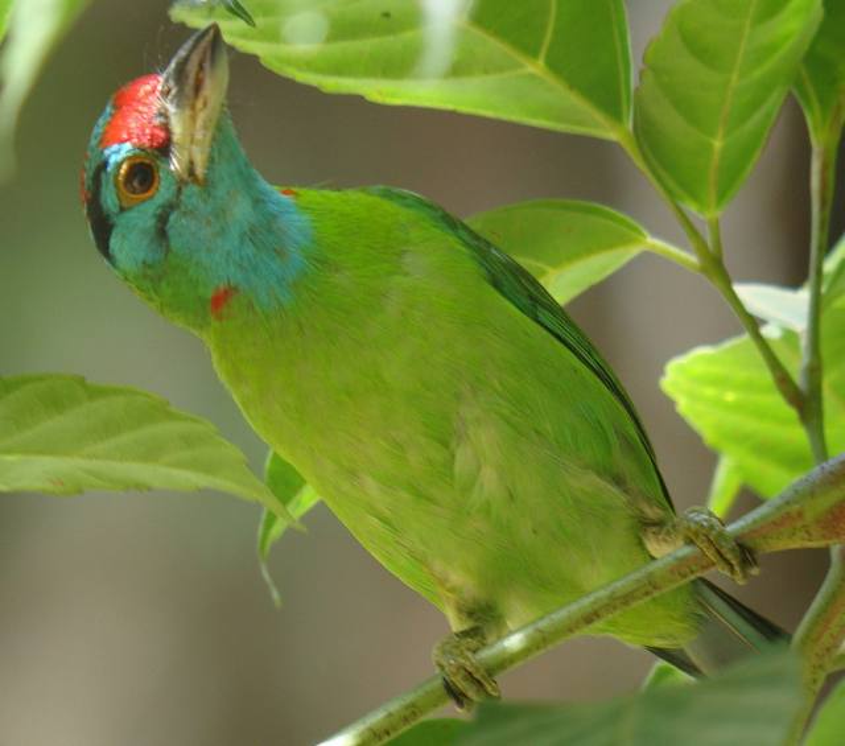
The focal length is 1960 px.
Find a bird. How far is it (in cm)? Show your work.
Location: (404, 378)
Edges: (103, 114), (721, 663)
Size in pixels = √((721 - 103)² + (663 - 114)²) = 827 px
Actual size ≈ 17.0 cm
Distance = focal length × actual size / size in pixels = 1960 × 17.0 / 827 = 40.3 cm
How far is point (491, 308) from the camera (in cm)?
40.0
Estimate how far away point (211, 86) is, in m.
0.406
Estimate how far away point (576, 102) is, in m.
0.373
